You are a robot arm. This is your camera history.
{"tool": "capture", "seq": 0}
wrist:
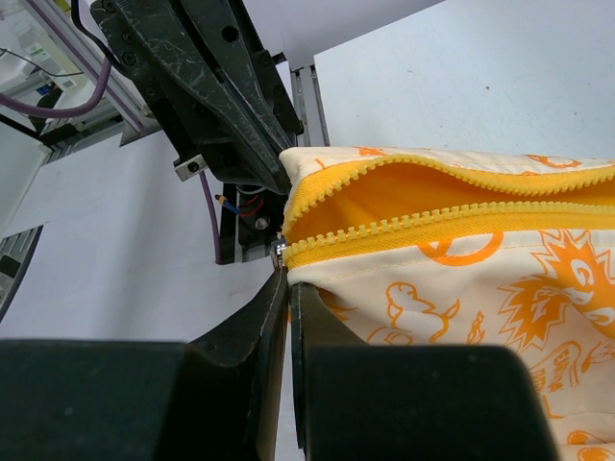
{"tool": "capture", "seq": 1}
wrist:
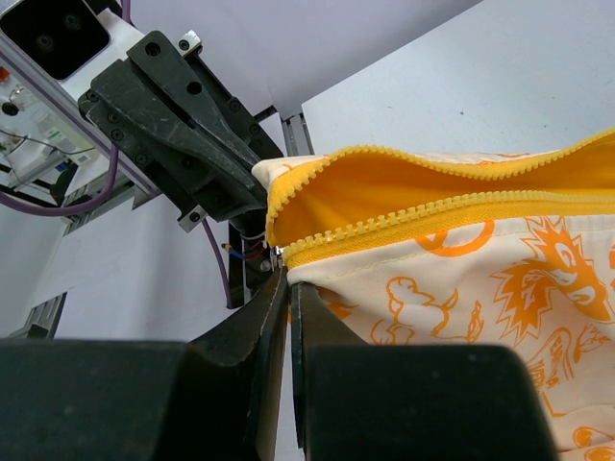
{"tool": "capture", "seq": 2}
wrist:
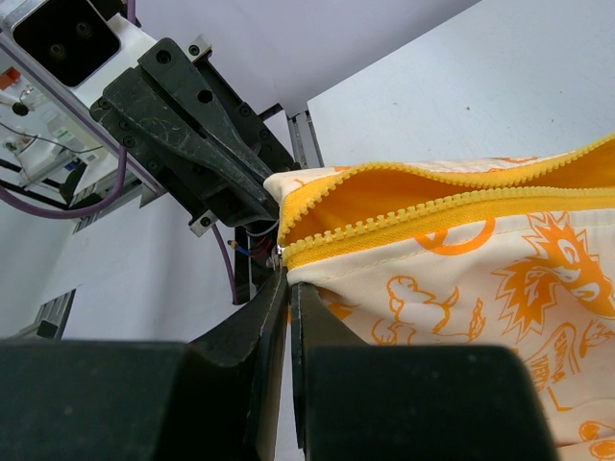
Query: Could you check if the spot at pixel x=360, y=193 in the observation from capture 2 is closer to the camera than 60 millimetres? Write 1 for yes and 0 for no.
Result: 0
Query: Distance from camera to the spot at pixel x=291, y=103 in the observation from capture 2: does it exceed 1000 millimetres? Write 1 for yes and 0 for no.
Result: 0
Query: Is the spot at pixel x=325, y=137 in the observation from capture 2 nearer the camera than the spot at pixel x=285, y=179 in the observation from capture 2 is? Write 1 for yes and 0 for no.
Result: 0
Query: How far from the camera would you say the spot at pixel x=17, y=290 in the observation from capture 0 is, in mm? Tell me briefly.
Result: 603 millimetres from the camera.
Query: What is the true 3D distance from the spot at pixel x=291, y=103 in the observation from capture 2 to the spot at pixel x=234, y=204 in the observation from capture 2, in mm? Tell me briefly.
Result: About 583 millimetres, straight-line.
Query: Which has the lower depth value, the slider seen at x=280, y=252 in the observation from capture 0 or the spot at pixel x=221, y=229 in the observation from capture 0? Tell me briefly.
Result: The slider seen at x=280, y=252 in the observation from capture 0 is closer.
